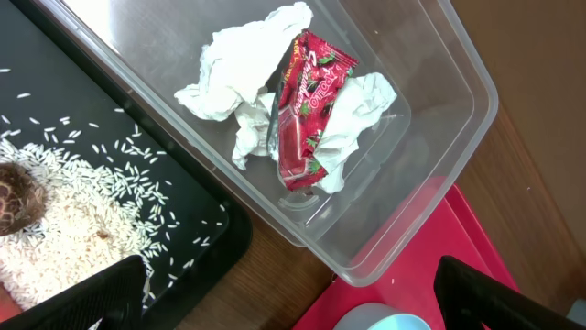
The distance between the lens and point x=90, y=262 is 21.7cm.
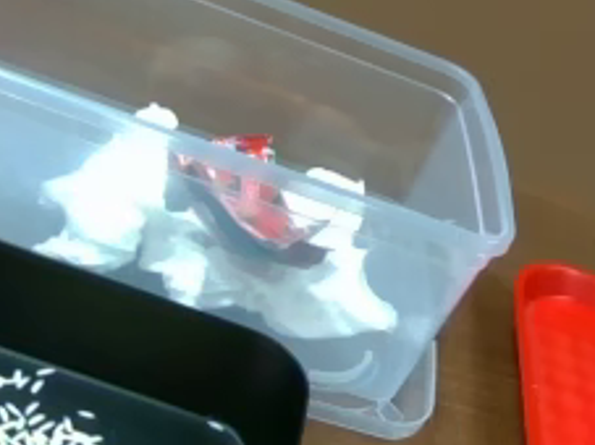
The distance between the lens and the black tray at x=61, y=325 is 32.3cm.
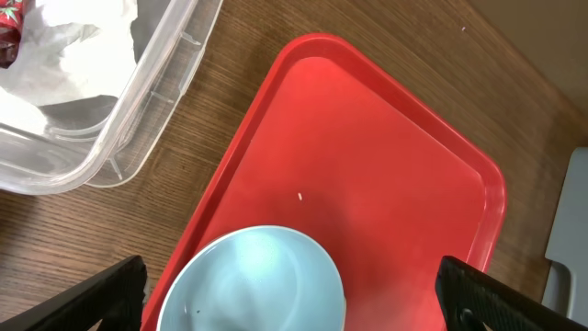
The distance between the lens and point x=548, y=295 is 38.3cm.
